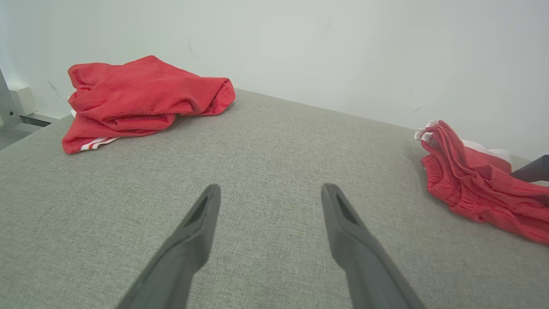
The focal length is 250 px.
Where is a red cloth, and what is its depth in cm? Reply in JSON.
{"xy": [129, 97], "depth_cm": 27.9}
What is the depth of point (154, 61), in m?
0.344
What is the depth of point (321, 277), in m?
0.198
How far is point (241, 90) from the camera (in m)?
0.487
